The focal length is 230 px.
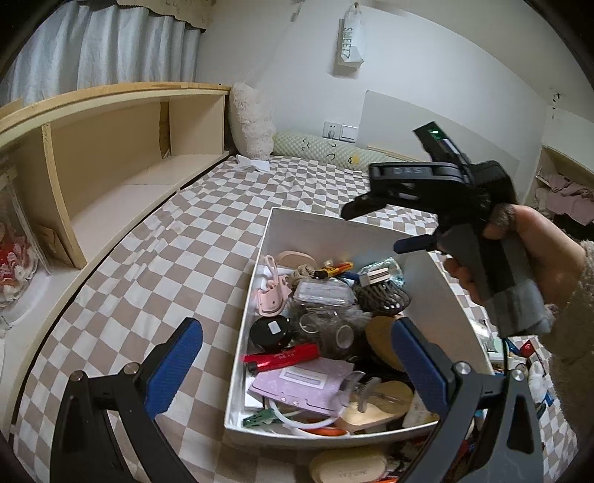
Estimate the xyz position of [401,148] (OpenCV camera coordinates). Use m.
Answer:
(0.561, -0.562, 1.015)

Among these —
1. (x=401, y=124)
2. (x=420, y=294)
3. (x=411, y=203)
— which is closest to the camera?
(x=411, y=203)

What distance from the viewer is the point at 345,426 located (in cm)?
17.0

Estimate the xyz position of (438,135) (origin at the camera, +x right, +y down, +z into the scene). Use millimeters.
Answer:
(135, -113, 161)

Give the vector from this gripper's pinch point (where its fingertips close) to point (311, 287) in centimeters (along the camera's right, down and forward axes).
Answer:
(2.2, 0.7, 16.4)

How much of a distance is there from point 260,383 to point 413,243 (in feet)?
0.787

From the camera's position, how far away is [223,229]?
0.464 meters

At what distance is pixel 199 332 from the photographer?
0.346ft

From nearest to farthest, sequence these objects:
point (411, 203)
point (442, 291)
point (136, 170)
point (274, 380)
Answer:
point (411, 203) → point (274, 380) → point (442, 291) → point (136, 170)

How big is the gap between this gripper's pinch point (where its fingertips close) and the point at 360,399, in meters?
0.110

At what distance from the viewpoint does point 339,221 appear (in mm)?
358

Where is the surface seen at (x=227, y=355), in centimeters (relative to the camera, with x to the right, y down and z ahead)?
(-8.3, 12.4, 25.4)

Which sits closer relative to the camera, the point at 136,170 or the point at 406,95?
the point at 136,170

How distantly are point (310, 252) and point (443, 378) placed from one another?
1.104 ft

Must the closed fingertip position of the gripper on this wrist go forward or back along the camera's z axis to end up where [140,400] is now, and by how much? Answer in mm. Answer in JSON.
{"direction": "back", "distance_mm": 81}

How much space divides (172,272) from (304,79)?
1.053 metres

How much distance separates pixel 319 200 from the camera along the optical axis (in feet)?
2.185

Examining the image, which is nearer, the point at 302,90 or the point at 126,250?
the point at 126,250

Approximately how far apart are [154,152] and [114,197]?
0.340 metres

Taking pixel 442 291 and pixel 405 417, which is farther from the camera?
pixel 442 291

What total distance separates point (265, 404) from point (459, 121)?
4.720 ft

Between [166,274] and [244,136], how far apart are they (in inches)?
25.55

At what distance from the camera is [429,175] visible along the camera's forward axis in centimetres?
13.8

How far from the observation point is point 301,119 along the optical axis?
0.995 meters

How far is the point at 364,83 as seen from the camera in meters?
0.840

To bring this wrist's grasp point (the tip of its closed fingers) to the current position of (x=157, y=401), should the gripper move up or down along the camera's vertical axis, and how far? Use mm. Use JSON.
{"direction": "down", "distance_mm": 21}

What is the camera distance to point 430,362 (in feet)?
0.233
